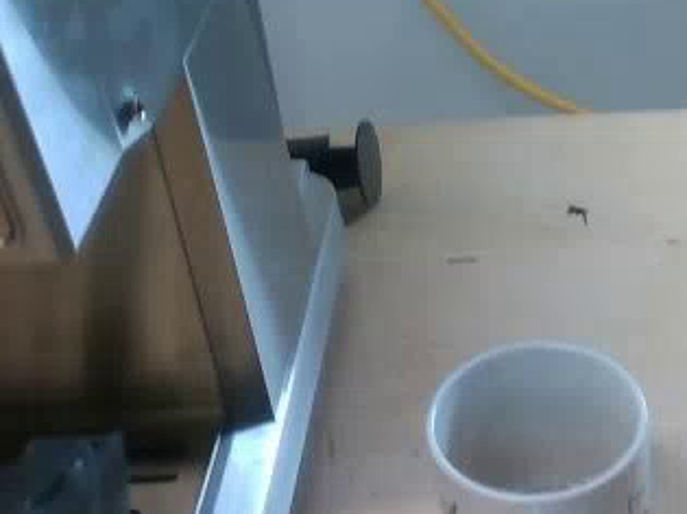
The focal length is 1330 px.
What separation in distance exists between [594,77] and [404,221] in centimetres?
61.0

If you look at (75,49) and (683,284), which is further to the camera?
(683,284)

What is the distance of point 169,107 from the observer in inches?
18.87

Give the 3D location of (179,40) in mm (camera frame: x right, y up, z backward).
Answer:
(-56, 75, -462)

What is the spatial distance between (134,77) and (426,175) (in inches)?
14.76

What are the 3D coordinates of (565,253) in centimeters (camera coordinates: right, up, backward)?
(11.8, 0.2, -70.1)

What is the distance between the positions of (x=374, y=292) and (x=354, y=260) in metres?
0.03

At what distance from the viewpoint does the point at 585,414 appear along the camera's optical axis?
52.3 centimetres

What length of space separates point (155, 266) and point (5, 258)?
14.2 cm

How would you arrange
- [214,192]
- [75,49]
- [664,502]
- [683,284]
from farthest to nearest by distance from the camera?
[683,284] → [664,502] → [214,192] → [75,49]

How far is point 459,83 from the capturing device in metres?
1.32

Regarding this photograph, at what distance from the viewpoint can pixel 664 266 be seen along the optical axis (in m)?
0.68

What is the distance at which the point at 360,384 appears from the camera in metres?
0.65

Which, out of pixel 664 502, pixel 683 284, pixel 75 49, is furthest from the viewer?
pixel 683 284

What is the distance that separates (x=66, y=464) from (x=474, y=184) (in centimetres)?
66.9

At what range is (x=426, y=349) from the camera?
0.66 m

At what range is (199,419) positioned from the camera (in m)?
0.57

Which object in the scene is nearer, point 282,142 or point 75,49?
point 75,49

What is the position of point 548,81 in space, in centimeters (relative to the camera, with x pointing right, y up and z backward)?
(20.4, 17.6, -131.2)

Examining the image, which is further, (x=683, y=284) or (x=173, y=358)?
(x=683, y=284)

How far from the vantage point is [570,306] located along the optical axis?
0.67 metres

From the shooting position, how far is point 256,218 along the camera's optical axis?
1.808 ft

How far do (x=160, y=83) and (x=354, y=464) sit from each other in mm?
234
